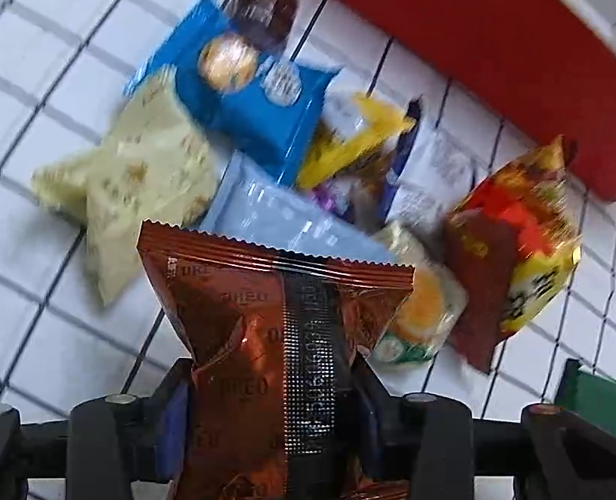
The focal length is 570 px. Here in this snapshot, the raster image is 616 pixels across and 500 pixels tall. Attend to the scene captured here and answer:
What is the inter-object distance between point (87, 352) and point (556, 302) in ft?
0.951

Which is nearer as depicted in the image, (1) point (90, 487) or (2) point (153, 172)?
(1) point (90, 487)

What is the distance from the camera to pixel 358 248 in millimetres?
252

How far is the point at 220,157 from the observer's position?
0.266m

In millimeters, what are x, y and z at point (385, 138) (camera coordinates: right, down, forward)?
(36, -51, 257)

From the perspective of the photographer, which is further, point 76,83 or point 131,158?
point 76,83

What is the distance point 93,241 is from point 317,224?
9.4cm

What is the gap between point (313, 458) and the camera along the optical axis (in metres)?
0.124

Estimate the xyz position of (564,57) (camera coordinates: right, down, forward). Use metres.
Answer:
(0.144, -0.106, 0.279)

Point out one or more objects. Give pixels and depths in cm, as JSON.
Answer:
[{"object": "cream packet", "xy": [140, 178], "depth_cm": 20.4}, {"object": "blue cookie packet", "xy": [253, 81], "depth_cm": 24.3}, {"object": "shiny brown snack packet", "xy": [277, 331], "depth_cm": 13.7}]

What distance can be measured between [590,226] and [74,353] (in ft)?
1.160

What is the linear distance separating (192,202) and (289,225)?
4.3 centimetres

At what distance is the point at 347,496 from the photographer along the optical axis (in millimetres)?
128

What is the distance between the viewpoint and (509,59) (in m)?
0.301

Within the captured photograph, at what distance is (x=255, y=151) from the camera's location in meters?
0.256

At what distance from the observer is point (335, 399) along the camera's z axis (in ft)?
0.427

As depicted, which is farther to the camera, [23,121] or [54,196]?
[23,121]

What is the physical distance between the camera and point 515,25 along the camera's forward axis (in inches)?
10.83
